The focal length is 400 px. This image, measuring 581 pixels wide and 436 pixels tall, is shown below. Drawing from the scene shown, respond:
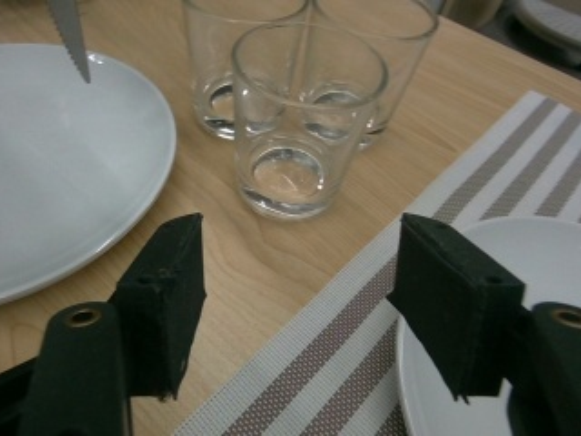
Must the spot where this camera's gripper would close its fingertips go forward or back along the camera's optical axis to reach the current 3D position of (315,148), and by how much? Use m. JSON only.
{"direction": "forward", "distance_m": 0.071}

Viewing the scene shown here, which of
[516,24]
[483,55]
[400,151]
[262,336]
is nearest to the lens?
[262,336]

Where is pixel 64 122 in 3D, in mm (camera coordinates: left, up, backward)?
(147, 62, -247)

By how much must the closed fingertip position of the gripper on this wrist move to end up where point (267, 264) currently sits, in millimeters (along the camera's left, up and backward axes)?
(15, -18, -99)

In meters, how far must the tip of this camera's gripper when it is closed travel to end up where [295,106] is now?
0.072

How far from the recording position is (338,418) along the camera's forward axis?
0.169m

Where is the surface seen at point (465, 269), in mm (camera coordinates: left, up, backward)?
(-32, -10, -75)

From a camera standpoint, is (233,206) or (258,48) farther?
(233,206)

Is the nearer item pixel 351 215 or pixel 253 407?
pixel 253 407

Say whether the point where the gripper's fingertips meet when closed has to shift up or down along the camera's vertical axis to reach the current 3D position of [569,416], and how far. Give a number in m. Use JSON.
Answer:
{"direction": "down", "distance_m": 0.019}

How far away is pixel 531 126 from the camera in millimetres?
322

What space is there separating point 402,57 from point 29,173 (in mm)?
221

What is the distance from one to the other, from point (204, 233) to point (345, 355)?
0.098m

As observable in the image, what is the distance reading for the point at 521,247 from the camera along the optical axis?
22.7 centimetres

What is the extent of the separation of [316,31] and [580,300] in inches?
7.89

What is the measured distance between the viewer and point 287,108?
164mm

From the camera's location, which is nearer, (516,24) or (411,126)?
(411,126)

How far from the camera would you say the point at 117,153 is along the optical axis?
0.233m

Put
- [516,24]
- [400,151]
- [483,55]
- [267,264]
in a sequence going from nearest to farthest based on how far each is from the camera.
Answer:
1. [267,264]
2. [400,151]
3. [483,55]
4. [516,24]

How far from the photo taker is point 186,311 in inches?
3.19

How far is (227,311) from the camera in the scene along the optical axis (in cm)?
19.2

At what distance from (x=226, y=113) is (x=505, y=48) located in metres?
0.311

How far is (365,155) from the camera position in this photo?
275 millimetres

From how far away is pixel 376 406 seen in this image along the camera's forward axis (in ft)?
0.573

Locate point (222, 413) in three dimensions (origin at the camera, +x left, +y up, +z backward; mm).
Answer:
(29, -82, -163)

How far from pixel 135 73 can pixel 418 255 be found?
0.779 feet
